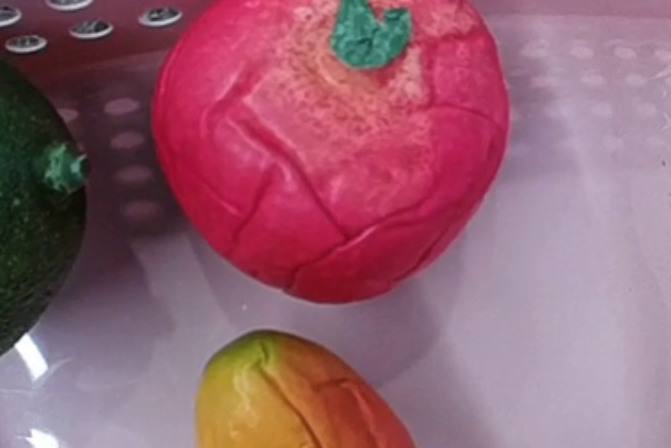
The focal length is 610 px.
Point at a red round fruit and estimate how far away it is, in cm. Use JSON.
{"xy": [331, 123], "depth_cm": 7.9}
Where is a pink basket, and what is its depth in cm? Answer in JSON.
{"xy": [634, 372], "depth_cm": 15.0}
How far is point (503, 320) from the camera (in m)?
0.147
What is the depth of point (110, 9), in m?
0.106
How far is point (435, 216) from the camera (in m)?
0.085
